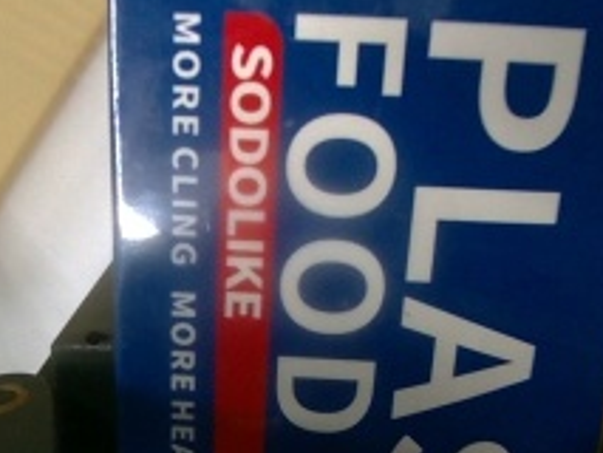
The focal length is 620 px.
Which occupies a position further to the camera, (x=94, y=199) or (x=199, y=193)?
(x=94, y=199)

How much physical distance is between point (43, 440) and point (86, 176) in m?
0.23

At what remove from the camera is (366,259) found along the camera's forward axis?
6.5cm

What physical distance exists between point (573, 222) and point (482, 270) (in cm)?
1.0

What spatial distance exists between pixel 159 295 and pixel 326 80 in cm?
2.8

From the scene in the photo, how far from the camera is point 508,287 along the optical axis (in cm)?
6.6

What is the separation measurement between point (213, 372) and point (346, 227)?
0.02 m

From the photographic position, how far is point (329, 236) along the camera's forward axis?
2.52 inches

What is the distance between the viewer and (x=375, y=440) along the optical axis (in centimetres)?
6.9

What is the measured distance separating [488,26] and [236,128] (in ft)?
0.09

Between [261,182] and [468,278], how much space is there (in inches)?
0.94

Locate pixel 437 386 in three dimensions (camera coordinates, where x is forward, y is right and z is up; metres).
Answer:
(0.068, 0.015, -0.018)

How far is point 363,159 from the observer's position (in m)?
0.06

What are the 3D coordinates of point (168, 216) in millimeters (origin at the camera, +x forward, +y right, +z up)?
(63, -14, 1)

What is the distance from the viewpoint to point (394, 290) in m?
0.07

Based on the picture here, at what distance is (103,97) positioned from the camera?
11.04 inches

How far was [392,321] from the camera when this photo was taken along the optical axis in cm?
6.6

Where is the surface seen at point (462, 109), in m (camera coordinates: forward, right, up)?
(0.062, 0.016, 0.011)

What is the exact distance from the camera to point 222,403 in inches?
2.66

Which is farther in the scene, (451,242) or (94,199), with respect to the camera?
(94,199)
